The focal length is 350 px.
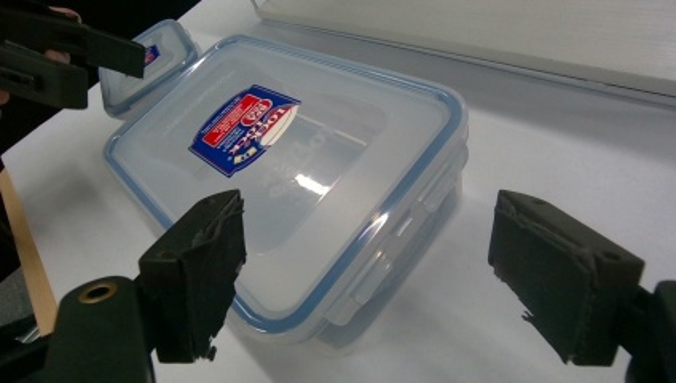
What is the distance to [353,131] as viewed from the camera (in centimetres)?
14.9

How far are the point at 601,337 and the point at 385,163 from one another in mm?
86

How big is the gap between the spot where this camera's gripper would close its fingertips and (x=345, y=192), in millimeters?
22

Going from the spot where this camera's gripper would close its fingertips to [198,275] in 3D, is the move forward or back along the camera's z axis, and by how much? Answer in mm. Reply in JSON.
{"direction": "back", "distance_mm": 45}

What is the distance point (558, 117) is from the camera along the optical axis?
0.201m

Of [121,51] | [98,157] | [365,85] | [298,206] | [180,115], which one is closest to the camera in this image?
[298,206]

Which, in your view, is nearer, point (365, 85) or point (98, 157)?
point (365, 85)

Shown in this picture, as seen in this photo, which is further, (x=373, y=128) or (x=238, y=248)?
(x=373, y=128)

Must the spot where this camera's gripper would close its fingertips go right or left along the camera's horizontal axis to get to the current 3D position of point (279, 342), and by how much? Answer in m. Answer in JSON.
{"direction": "left", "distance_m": 0.028}

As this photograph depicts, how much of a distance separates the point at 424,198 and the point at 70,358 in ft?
0.359

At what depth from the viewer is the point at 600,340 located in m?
0.065

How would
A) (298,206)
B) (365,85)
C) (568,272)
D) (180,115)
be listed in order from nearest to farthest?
(568,272) → (298,206) → (365,85) → (180,115)

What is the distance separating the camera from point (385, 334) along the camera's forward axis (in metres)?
0.169

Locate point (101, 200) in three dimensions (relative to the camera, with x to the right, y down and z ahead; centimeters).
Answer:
(-21.0, 0.8, 30.6)

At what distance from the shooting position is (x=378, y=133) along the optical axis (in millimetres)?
144

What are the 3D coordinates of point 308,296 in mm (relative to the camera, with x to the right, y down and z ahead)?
(-10, 35, 116)

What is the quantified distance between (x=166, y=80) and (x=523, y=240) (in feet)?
0.965

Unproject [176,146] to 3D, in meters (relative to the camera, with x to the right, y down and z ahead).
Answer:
(-0.088, -0.025, 0.188)

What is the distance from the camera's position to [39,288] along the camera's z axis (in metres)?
0.270

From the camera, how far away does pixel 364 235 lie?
12.1cm

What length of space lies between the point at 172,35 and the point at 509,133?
0.305 m

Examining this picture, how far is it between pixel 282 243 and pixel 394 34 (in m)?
0.218

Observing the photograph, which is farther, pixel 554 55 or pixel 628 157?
pixel 554 55

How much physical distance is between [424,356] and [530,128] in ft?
0.465

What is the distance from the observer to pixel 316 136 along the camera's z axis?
15.3cm

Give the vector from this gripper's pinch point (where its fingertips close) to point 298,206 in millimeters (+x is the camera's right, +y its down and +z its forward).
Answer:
(-24, 0, 24)

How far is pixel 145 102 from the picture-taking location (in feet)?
0.932
